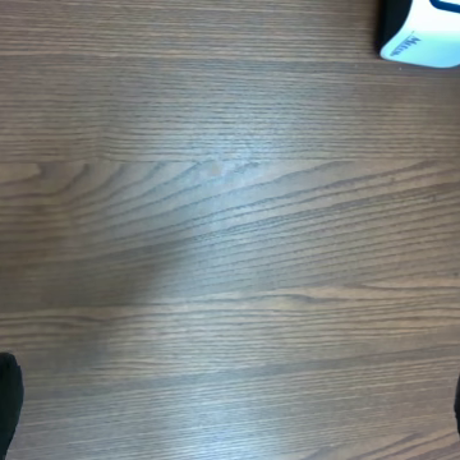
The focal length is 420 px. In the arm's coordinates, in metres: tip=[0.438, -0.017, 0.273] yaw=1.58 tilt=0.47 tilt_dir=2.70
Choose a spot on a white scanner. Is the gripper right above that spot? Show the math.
White scanner: pixel (438, 32)
Going straight down, the gripper lands at: (165, 256)
Gap right in the image ≈ 0.223 m
Gap up in the image ≈ 0.192 m
Image right, in the arm's axes = (cos(yaw), sin(yaw)) = (cos(1.58), sin(1.58)) = (-0.009, 1.000)
Image up, in the arm's axes = (-sin(yaw), cos(yaw)) = (-1.000, -0.009)
Move = gap right × image right + gap up × image up = 0.223 × (-0.009, 1.000) + 0.192 × (-1.000, -0.009) = (-0.194, 0.221) m
Target = tip + move = (0.438, -0.017) + (-0.194, 0.221) = (0.244, 0.204) m
Length of the move = √((-0.194)² + 0.221²) = 0.294 m
Lined up (within 0.02 m)? 0.294 ≥ 0.02, so no
